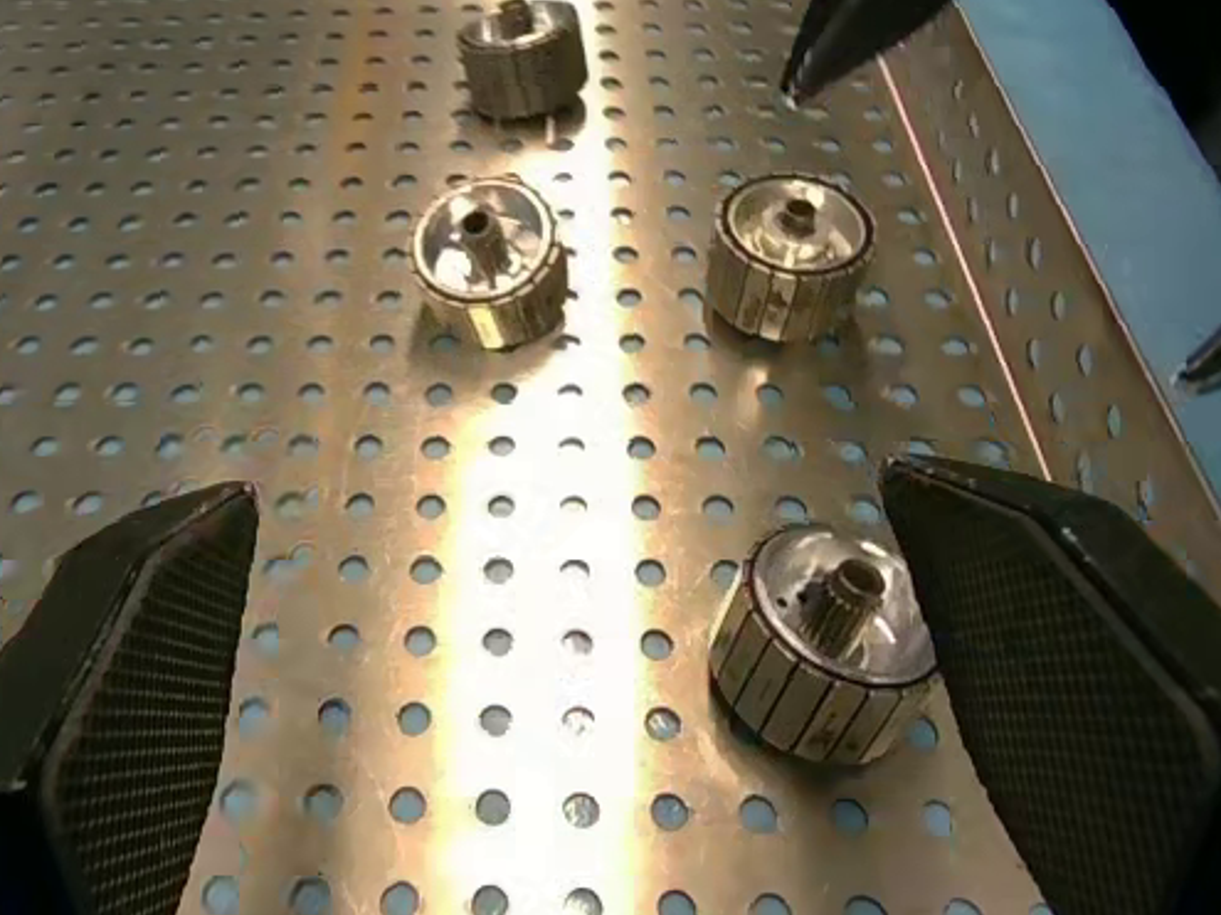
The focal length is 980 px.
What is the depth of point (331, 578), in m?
0.186
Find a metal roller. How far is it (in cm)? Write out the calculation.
Position in the image: (825, 659)
Endpoints: (777, 748), (878, 547)
Apparent size = √((878 - 777)² + (748 - 547)²) = 225 px
True size ≈ 3.7 cm
Depth = focal length × true size / apparent size = 980 × 3.7 / 225 = 16.1 cm
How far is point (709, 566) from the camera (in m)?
0.186
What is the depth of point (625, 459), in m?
0.200
